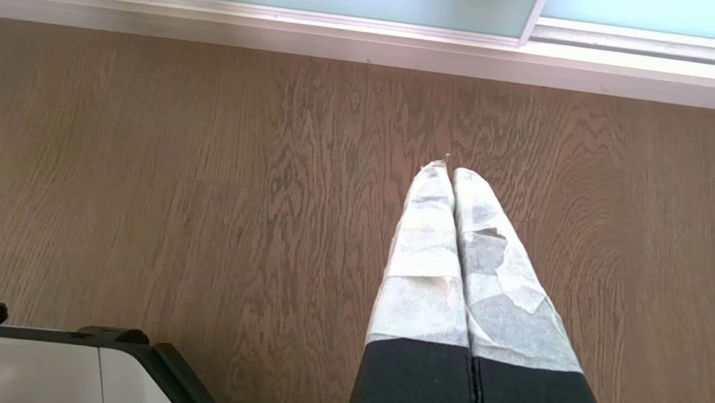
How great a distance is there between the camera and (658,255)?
0.68 m

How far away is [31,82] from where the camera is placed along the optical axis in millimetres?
789

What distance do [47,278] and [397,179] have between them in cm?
51.4

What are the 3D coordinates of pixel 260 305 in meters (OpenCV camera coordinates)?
(-0.134, 0.145, 0.685)

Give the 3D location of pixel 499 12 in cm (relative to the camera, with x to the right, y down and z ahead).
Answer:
(19.0, -25.3, 62.4)

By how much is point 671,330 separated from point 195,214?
0.72m

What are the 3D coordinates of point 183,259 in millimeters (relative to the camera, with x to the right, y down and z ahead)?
(-246, 82, 706)

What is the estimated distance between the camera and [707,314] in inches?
25.88

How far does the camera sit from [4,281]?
2.330 feet

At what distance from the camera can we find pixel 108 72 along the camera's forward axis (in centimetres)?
78.9

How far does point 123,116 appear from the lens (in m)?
0.77

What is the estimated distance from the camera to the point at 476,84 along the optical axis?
0.75 metres

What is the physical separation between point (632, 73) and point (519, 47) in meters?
0.18

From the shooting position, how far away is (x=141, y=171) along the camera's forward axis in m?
0.74

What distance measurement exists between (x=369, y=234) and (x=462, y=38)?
0.32m

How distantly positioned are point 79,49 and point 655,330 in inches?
38.89

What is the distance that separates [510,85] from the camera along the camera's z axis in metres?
0.75

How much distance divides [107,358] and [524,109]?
0.64 meters
